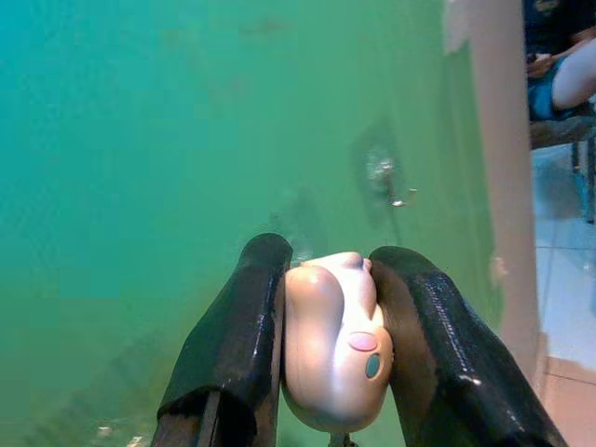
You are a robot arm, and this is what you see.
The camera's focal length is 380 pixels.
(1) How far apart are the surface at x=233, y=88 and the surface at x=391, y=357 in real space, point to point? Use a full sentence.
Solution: The distance separating the surface at x=233, y=88 and the surface at x=391, y=357 is roughly 9.9 cm.
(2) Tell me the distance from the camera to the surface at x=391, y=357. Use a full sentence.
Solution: The z-distance from the camera to the surface at x=391, y=357 is 7.7 cm.
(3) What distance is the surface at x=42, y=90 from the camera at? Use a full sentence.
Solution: Relative to the camera, the surface at x=42, y=90 sits at a depth of 8.9 cm.
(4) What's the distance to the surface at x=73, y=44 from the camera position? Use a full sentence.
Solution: The camera is separated from the surface at x=73, y=44 by 9.3 cm.
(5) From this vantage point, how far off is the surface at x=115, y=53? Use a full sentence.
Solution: Looking through the camera, the surface at x=115, y=53 is about 10.1 cm away.
